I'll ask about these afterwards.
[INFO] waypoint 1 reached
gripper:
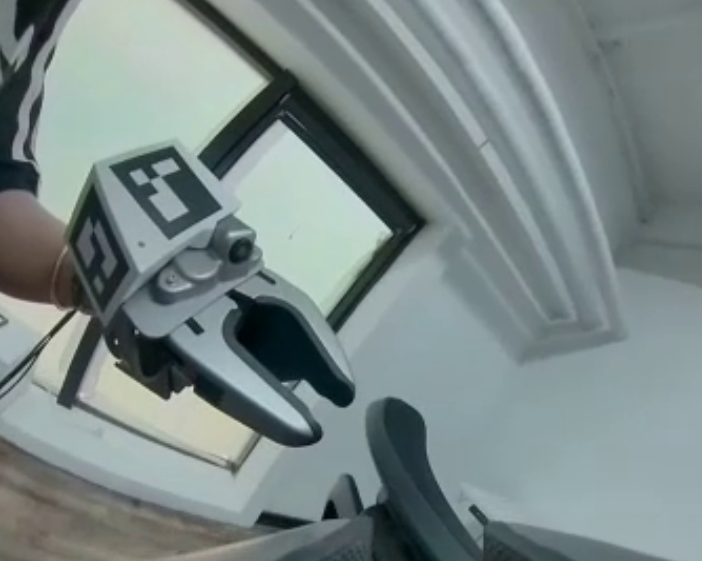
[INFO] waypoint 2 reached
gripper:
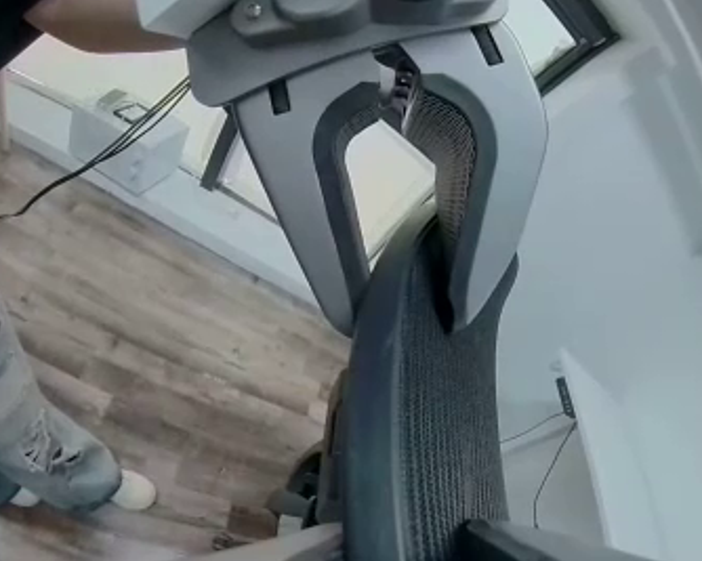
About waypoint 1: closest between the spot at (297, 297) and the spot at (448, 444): spot at (297, 297)
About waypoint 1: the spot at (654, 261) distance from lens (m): 1.6
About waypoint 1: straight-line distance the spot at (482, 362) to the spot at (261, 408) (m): 1.8
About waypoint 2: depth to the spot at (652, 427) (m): 0.8
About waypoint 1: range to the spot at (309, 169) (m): 1.5
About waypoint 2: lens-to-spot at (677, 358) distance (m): 0.9
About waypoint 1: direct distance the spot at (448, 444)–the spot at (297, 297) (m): 1.9
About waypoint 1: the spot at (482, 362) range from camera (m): 1.7
